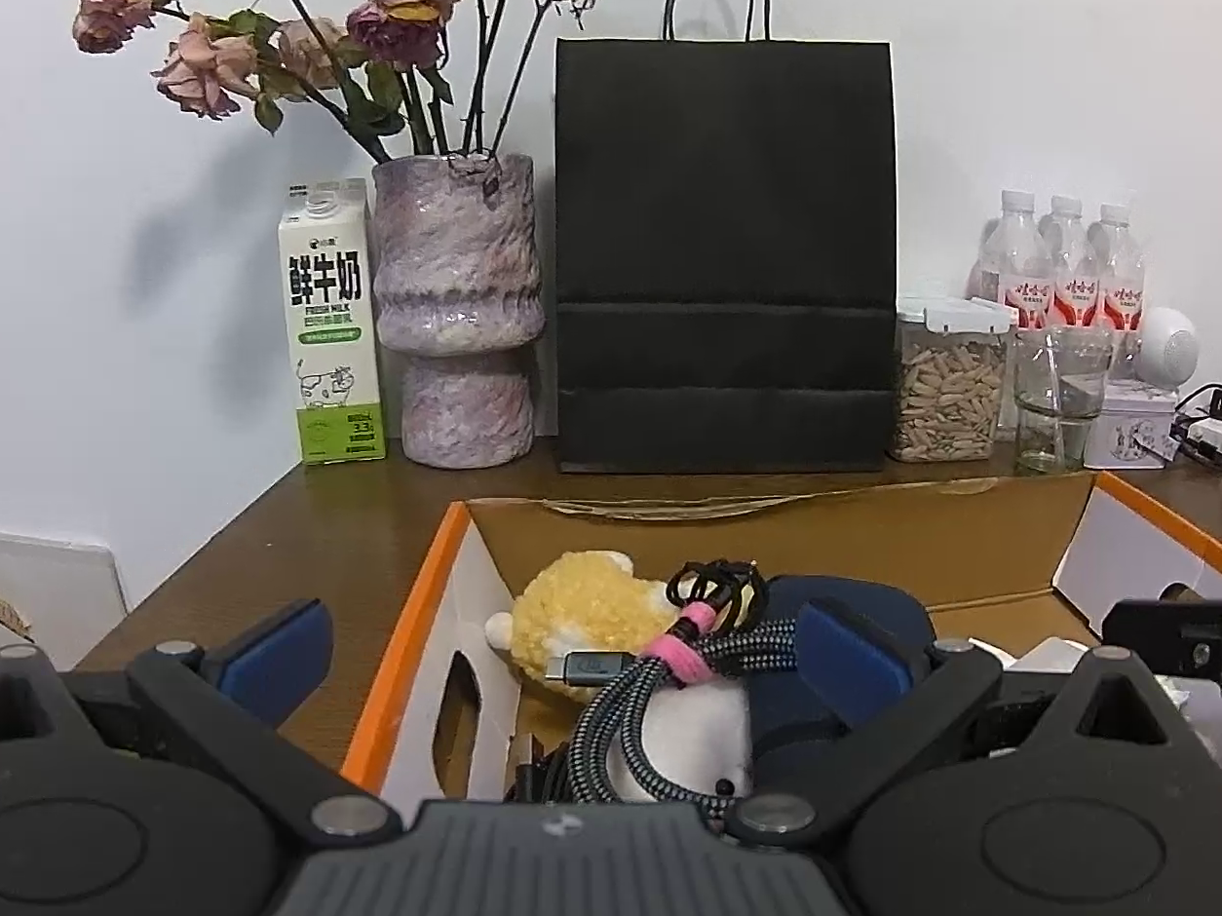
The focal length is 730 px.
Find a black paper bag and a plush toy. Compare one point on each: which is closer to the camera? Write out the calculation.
Black paper bag: at (725, 182), depth ~ 49.9 cm
Plush toy: at (590, 599), depth ~ 26.7 cm
Depths: 26.7 < 49.9
Closer: plush toy
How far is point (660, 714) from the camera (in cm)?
21.0
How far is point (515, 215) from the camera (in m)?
0.53
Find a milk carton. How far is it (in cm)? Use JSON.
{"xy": [324, 261], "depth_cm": 55.2}
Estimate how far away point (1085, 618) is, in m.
0.30
